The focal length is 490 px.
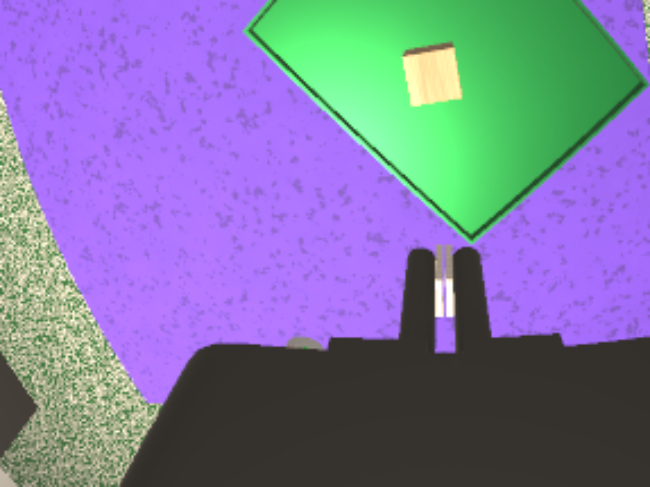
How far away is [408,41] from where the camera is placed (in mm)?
403

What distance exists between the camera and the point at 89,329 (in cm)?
215.9

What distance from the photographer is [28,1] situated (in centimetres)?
47.2

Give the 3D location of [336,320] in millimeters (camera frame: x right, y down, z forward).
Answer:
(11, 92, 583)

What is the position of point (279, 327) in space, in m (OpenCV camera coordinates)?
(-0.058, 0.105, 0.608)

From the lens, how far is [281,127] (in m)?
0.47

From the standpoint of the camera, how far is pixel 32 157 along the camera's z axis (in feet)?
1.89

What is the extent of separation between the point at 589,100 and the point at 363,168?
9.07 inches

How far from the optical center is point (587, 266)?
1.580ft

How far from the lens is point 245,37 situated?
0.44 metres

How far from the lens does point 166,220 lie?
0.57 meters

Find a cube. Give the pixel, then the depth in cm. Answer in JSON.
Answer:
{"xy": [431, 73], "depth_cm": 37.3}
